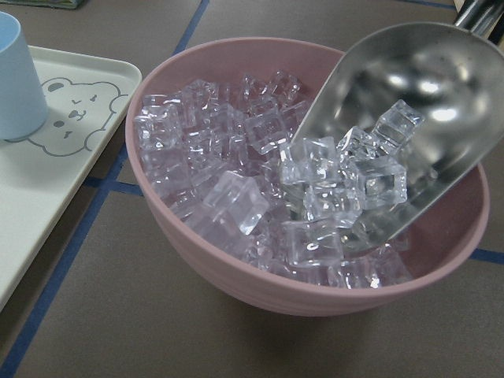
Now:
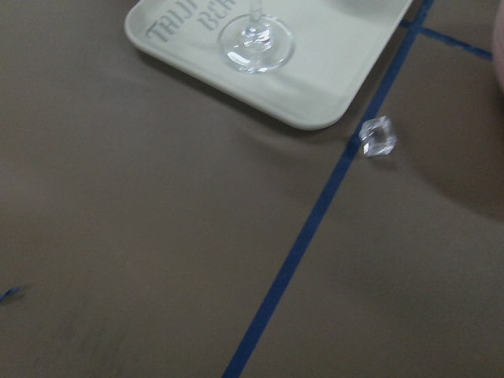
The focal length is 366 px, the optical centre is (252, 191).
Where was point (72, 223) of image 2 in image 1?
out of view
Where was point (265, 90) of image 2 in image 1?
out of view
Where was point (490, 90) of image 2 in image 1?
hidden
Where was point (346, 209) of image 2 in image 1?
out of view
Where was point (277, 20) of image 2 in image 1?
out of view
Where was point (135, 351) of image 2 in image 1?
out of view
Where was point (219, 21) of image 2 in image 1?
out of view
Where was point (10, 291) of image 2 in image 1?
out of view
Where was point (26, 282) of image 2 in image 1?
out of view
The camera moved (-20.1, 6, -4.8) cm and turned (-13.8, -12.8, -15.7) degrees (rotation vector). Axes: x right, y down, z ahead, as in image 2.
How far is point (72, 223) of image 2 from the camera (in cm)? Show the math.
In image 1: out of view, so can't triangulate
Depth by eye: about 28.4 cm
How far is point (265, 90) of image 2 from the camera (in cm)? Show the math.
In image 1: out of view, so can't triangulate
Depth by eye: about 32.6 cm
